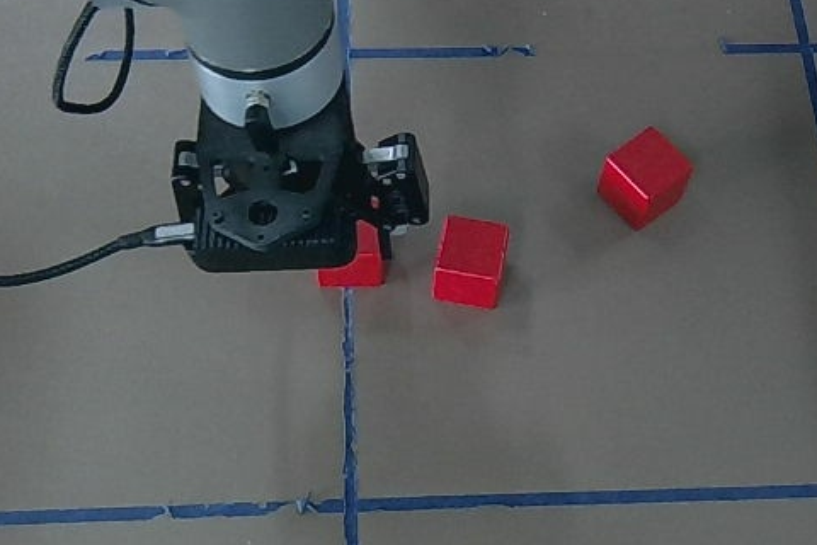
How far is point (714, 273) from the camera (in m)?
0.923
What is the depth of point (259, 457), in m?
0.846
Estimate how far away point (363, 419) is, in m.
0.863
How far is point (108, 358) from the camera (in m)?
0.874
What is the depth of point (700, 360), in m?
0.888
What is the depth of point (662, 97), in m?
0.992
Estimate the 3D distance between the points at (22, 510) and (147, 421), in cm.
10.4
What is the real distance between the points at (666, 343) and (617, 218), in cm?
11.1
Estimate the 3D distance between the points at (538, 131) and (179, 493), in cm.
41.3
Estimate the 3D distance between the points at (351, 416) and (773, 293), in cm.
34.5
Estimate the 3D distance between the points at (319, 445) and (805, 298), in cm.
39.6
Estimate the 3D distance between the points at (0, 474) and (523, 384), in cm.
38.3
